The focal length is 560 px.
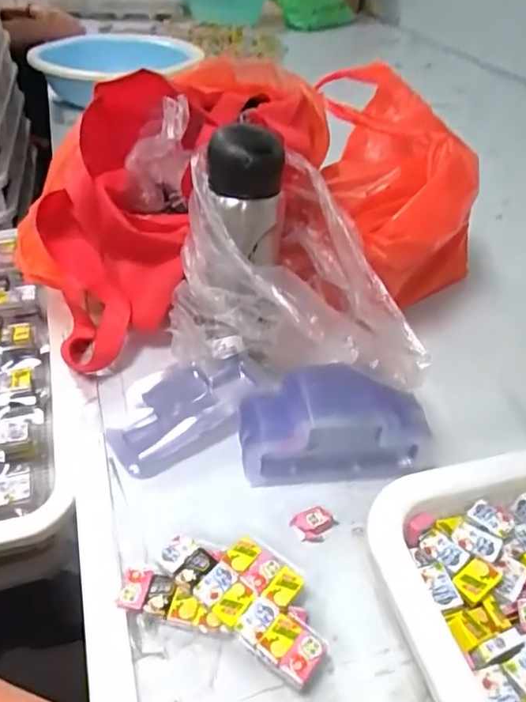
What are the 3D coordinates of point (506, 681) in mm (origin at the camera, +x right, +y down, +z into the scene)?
(119, 162, 273)

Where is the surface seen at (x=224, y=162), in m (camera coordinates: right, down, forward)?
(-0.029, -0.140, 0.415)

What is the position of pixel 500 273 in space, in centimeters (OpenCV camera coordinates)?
(74.8, -24.3, 175.6)

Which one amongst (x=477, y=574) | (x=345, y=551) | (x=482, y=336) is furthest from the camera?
(x=482, y=336)

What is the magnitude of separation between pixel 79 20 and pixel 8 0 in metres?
0.171

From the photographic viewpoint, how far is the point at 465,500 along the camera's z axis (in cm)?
35.1

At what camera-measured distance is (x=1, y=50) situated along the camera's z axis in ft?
3.271

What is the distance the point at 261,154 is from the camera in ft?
1.343

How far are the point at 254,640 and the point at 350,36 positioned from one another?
4.475 feet

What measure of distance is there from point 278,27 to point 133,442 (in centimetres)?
133.1

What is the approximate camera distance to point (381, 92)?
628 millimetres

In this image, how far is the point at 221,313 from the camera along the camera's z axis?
457 millimetres

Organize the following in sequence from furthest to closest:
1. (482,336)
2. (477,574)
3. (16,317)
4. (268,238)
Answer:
(482,336)
(16,317)
(268,238)
(477,574)

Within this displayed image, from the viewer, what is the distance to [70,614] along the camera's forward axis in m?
0.641

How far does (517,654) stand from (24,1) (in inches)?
60.36

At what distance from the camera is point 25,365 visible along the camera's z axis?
590 millimetres

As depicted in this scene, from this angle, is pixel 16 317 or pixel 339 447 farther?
pixel 16 317

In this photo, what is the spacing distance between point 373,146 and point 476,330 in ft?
4.196

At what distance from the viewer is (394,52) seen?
131.8cm

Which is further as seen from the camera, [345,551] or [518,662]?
[345,551]

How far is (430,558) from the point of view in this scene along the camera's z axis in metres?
0.324

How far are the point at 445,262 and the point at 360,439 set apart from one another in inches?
11.50

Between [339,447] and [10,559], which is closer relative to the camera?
[339,447]
